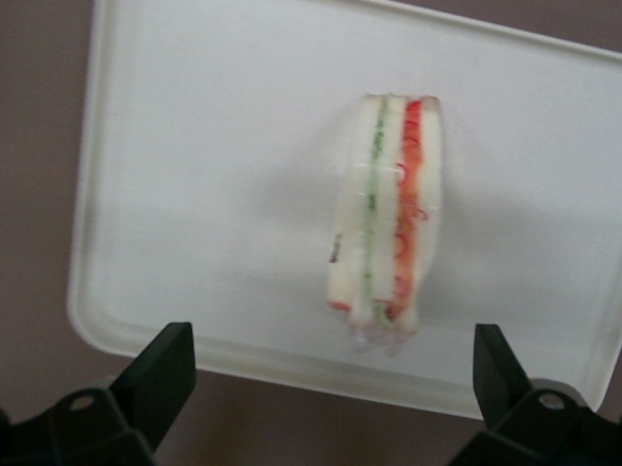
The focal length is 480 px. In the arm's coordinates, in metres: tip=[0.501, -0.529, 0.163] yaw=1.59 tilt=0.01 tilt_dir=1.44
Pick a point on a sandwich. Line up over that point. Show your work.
Sandwich: pixel (387, 215)
Spot straight below the gripper: (348, 245)
Offset right in the picture ≈ 0.021 m
Offset up in the picture ≈ 0.017 m
Picture right, in the arm's axes = (cos(yaw), sin(yaw)) = (cos(1.59), sin(1.59)) = (-0.019, 1.000)
Picture up, in the arm's axes = (-sin(yaw), cos(yaw)) = (-1.000, -0.019)
Move = offset right * picture right + offset up * picture up = 0.021 * (-0.019, 1.000) + 0.017 * (-1.000, -0.019) = (-0.017, 0.021) m
Goal = tip + move = (0.501, -0.529) + (-0.017, 0.021) = (0.484, -0.508) m
Length of the move = sqrt((-0.017)^2 + 0.021^2) = 0.027 m
Already lined up (within 0.02 m)? 0.027 >= 0.02, so no
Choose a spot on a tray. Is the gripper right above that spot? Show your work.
Tray: pixel (198, 122)
Spot straight below the gripper: (348, 245)
Offset right in the picture ≈ -0.098 m
Offset up in the picture ≈ 0.064 m
Picture right, in the arm's axes = (cos(yaw), sin(yaw)) = (cos(1.59), sin(1.59)) = (-0.019, 1.000)
Picture up, in the arm's axes = (-sin(yaw), cos(yaw)) = (-1.000, -0.019)
Move = offset right * picture right + offset up * picture up = -0.098 * (-0.019, 1.000) + 0.064 * (-1.000, -0.019) = (-0.062, -0.099) m
Goal = tip + move = (0.501, -0.529) + (-0.062, -0.099) = (0.439, -0.628) m
Length of the move = sqrt((-0.062)^2 + (-0.099)^2) = 0.117 m
Lined up (within 0.02 m)? 0.117 >= 0.02, so no
